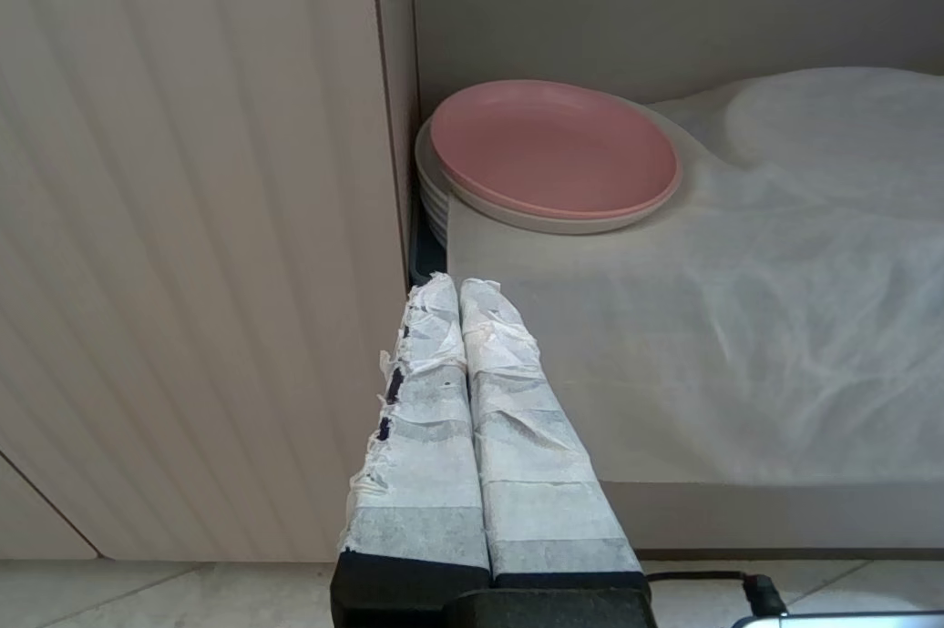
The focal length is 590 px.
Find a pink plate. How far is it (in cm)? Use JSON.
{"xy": [550, 148], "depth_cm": 49.6}
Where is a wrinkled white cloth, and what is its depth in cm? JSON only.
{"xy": [761, 326], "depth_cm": 41.8}
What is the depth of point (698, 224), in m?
0.431
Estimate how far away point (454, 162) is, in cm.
44.1
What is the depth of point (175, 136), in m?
0.307
